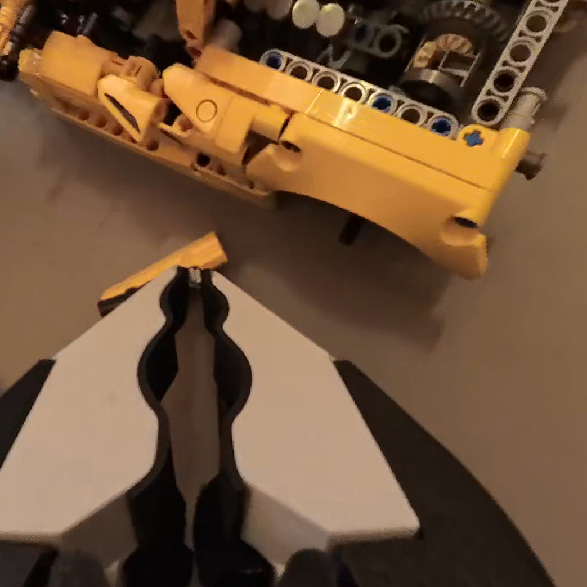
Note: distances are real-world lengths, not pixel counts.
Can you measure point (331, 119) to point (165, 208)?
76 millimetres

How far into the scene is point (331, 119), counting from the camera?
125 millimetres

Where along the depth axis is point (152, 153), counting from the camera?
165 millimetres

